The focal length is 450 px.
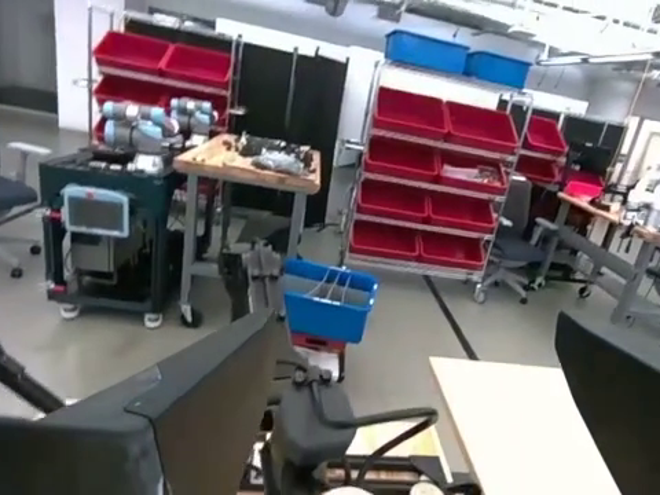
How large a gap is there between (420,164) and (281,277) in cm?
307.0

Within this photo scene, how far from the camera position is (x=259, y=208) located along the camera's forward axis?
383.6 cm

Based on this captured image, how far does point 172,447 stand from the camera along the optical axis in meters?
0.065

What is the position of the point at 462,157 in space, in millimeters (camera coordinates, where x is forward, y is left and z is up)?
(3479, -1068, 720)

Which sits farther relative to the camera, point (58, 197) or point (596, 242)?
point (596, 242)

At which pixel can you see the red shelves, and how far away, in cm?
(443,165), 347.5 cm

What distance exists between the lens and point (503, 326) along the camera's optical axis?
10.733 feet

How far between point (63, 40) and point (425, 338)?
169.96 inches

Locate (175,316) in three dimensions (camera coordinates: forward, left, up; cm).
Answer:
(275.1, 90.9, -41.4)

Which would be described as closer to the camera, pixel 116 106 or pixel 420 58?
pixel 116 106

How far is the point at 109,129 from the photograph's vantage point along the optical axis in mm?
2343

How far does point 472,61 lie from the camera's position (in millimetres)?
3152

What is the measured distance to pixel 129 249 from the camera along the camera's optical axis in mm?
2616

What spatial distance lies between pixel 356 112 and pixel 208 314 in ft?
7.664

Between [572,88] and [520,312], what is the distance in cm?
321.7

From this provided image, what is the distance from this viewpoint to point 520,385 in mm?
1108

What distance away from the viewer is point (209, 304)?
2.923 metres

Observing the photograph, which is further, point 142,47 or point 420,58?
point 142,47
